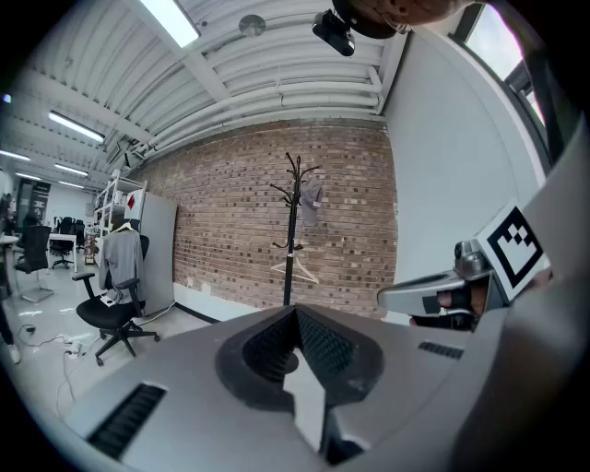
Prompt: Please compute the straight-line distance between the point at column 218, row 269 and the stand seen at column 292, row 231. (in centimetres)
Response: 106.9 centimetres

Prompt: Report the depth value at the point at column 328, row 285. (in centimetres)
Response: 127.9 centimetres

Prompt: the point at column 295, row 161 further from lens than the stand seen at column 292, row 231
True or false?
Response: true

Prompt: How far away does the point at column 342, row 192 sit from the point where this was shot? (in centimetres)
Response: 132.1 centimetres

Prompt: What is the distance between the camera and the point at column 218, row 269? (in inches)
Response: 58.5 inches

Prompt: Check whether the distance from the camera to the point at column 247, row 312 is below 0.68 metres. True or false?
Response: false

